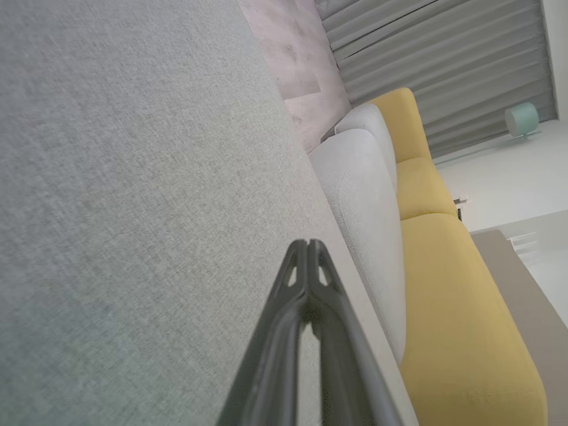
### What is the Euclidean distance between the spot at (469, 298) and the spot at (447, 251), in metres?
0.32 meters

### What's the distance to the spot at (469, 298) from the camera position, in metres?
0.93 meters

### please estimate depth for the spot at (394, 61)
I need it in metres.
3.10 meters

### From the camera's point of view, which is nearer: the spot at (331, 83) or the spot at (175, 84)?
the spot at (175, 84)

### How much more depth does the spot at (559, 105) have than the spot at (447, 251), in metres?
1.51 meters

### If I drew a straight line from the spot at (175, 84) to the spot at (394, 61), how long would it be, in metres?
3.54 meters

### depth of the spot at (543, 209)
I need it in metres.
1.63 meters

